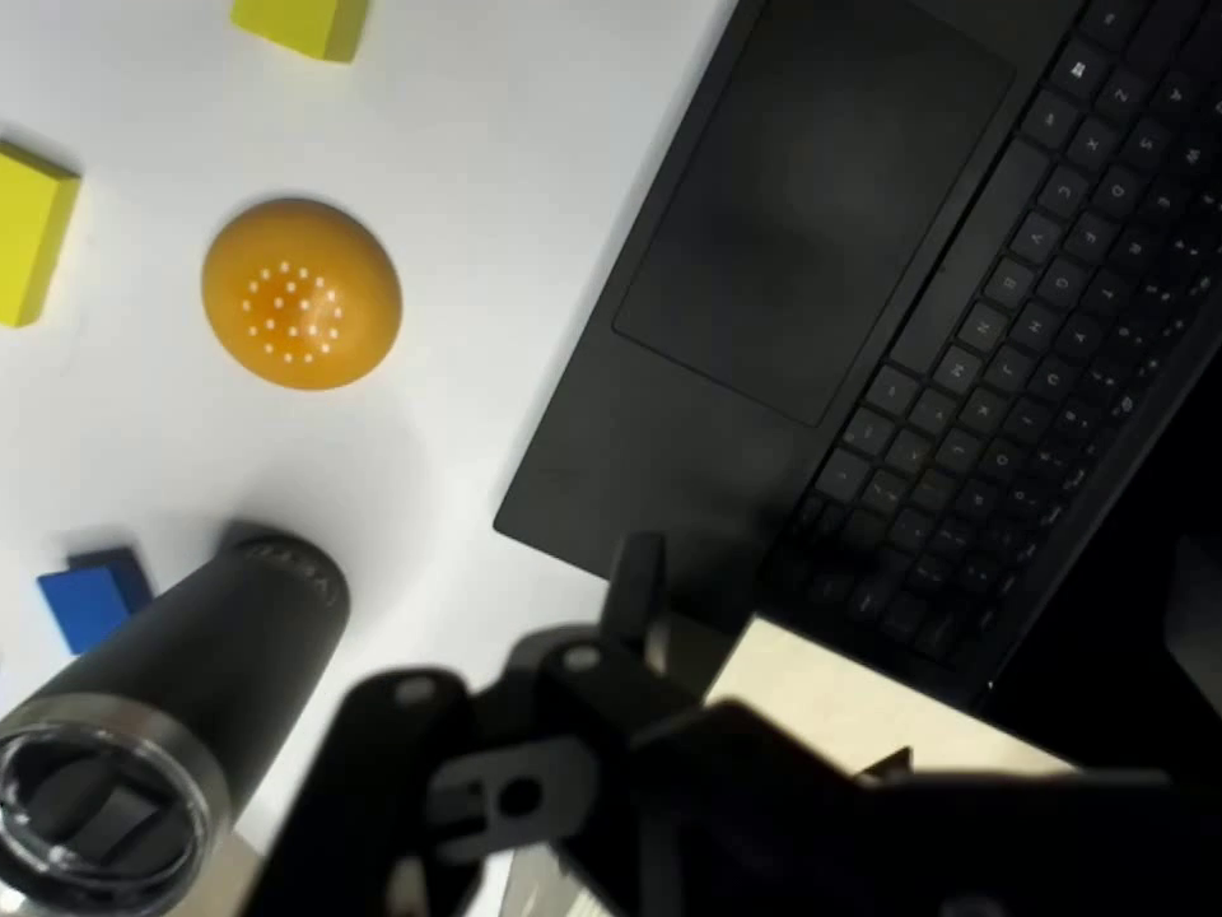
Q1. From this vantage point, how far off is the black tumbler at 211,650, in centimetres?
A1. It's roughly 29.8 centimetres from the lens.

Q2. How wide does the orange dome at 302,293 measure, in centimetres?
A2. Close to 6.9 centimetres.

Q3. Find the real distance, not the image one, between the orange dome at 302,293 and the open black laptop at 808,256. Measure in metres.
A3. The distance is about 0.184 metres.

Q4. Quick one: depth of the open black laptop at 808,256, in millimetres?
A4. 348 millimetres, roughly.

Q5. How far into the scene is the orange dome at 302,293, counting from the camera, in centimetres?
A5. It's about 33.5 centimetres away.

